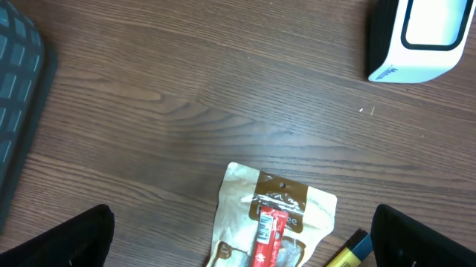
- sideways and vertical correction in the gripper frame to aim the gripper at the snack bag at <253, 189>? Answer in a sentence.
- The alignment correction needed for the snack bag at <253, 189> in gripper coordinates is 1.9 centimeters to the right and 13.2 centimeters down.
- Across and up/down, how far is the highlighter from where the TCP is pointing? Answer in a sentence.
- You point straight at the highlighter after moving 15.2 centimeters to the right and 20.4 centimeters down.
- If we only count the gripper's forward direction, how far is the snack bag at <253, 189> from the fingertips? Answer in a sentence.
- For the fingertips to be even with the snack bag at <253, 189>, the arm must advance 18.1 centimeters.
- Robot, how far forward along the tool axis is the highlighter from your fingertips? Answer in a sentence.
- Only counting the approach direction, the highlighter is forward of the fingertip plane by 14.3 centimeters.
